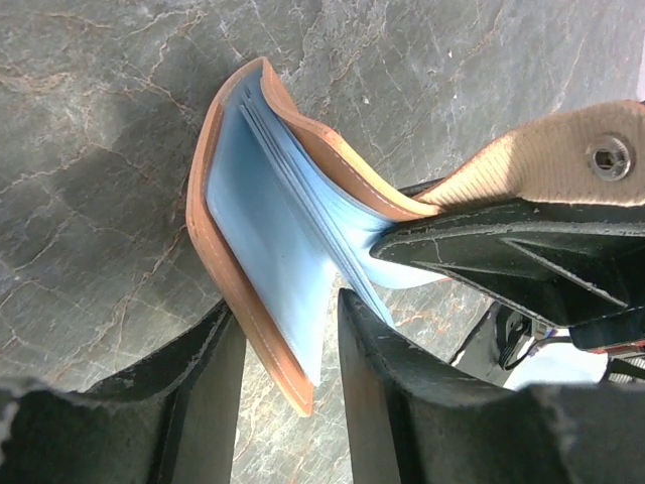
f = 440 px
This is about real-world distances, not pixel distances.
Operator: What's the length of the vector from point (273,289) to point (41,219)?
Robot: 6.7cm.
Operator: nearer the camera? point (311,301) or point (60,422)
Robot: Point (60,422).
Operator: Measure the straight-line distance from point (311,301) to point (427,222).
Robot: 4.4cm.
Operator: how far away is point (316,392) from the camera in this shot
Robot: 22.7cm.
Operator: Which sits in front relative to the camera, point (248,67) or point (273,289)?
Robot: Point (273,289).
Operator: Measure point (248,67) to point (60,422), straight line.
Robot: 13.4cm.
